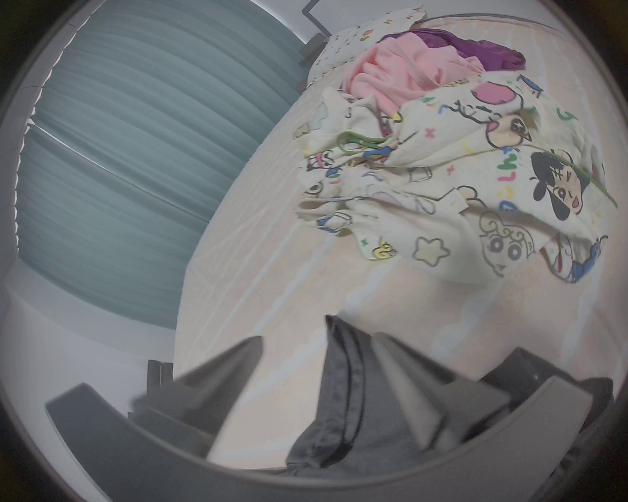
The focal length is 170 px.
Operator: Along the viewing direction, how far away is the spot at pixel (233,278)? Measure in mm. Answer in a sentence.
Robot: The depth of the spot at pixel (233,278) is 351 mm.
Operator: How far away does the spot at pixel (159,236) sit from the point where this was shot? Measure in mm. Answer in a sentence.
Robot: Along the camera's viewing axis, the spot at pixel (159,236) is 1207 mm out.
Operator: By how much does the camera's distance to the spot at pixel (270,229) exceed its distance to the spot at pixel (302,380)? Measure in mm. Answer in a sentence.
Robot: The difference in camera distance, the spot at pixel (270,229) minus the spot at pixel (302,380), is 163 mm.
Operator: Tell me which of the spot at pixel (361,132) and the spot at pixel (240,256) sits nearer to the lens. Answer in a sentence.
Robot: From the camera's viewpoint, the closer of the spot at pixel (361,132) and the spot at pixel (240,256) is the spot at pixel (361,132).
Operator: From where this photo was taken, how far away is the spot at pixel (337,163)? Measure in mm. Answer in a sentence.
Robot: The spot at pixel (337,163) lies at roughly 168 mm from the camera.
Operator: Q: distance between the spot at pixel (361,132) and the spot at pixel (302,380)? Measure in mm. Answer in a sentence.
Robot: The spot at pixel (361,132) and the spot at pixel (302,380) are 256 mm apart.
